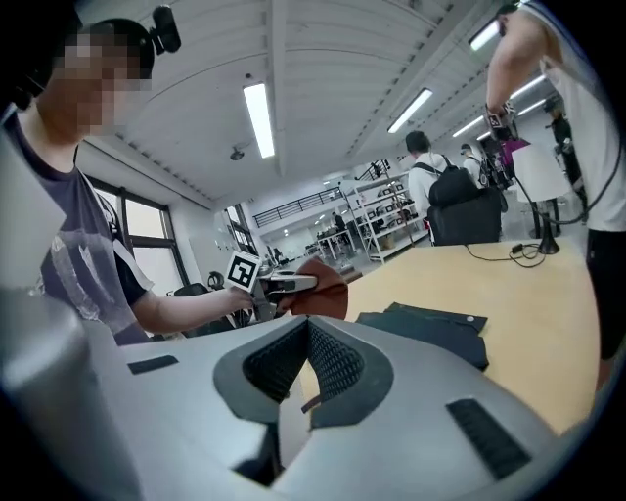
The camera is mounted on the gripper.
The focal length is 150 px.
The camera is separated from the spot at pixel 226,141 by one hundred eighty-one centimetres.
Taking depth into account, the spot at pixel 221,261 and the spot at pixel 345,116 are three hundred thirty-five centimetres apart.
Checking the spot at pixel 184,262 against the spot at pixel 303,191, the one with less depth is the spot at pixel 184,262.
Relative to the camera, the spot at pixel 180,321 sits at a depth of twenty-seven centimetres.
